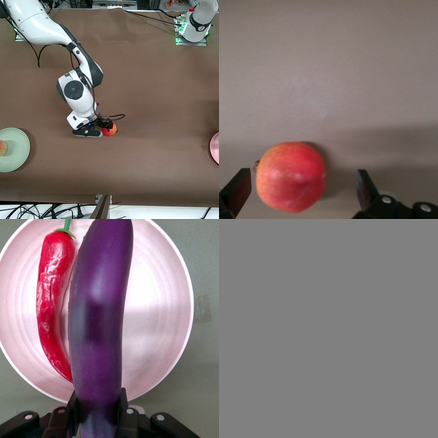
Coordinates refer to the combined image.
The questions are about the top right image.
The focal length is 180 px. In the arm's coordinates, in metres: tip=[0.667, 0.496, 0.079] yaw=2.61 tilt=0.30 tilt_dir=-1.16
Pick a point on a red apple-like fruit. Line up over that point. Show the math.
Red apple-like fruit: at (290, 177)
Going straight down, the gripper lands at: (311, 167)
Error right in the picture ≈ -0.019 m
Error up in the picture ≈ -0.008 m
Picture right, in the arm's axes = (cos(yaw), sin(yaw)) = (cos(2.61), sin(2.61)) = (-0.862, 0.507)
Picture up, in the arm's axes = (-sin(yaw), cos(yaw)) = (-0.507, -0.862)
Move = error right × picture right + error up × picture up = -0.019 × (-0.862, 0.507) + (-0.008) × (-0.507, -0.862) = (0.020, -0.003) m
New position = tip + move = (0.667, 0.496) + (0.020, -0.003) = (0.687, 0.493) m
Length of the move = √(0.020² + (-0.003)²) = 0.02022 m
Lined up already (within 0.02 m)? 0.02022 ≥ 0.02, so no
